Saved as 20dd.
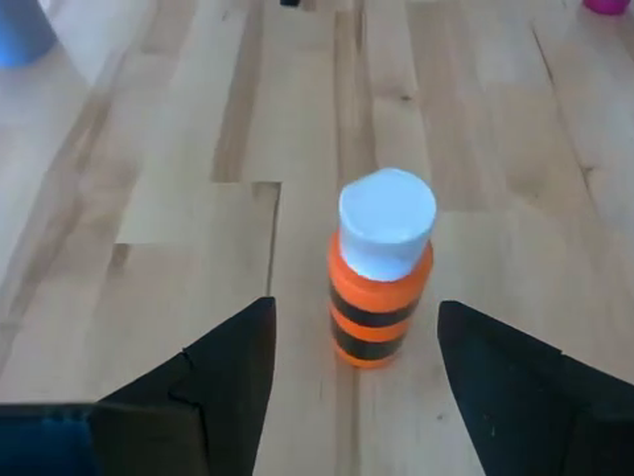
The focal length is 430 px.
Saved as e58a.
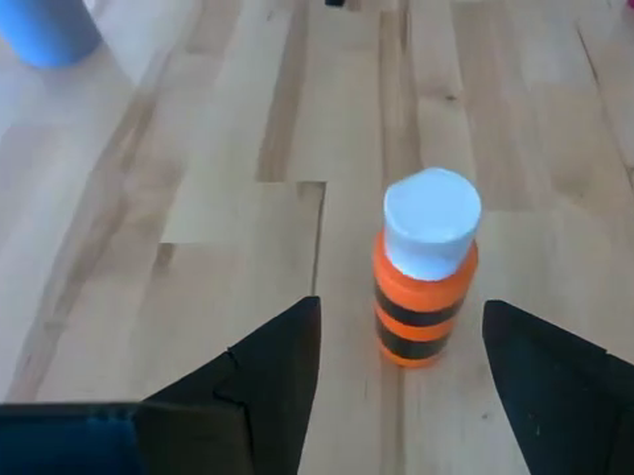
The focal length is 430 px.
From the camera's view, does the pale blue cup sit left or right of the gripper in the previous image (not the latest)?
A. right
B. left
B. left
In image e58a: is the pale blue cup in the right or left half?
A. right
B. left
B. left
